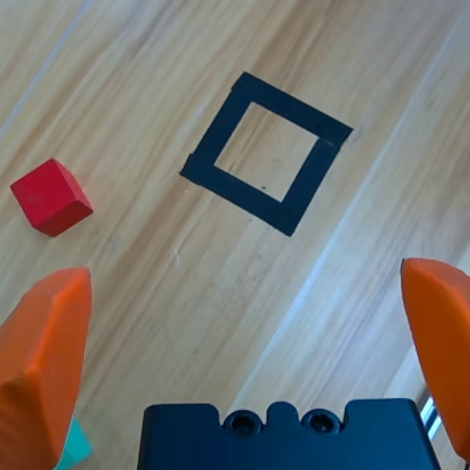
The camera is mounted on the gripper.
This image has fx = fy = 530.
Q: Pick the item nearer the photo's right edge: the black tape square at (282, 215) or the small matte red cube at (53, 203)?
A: the black tape square
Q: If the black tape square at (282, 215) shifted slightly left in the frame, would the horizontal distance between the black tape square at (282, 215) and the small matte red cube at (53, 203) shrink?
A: yes
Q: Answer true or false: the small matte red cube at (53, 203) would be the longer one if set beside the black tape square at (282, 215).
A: false
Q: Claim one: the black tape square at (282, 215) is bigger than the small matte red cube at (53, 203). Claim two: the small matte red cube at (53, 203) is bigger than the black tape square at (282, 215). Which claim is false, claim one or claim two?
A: claim two
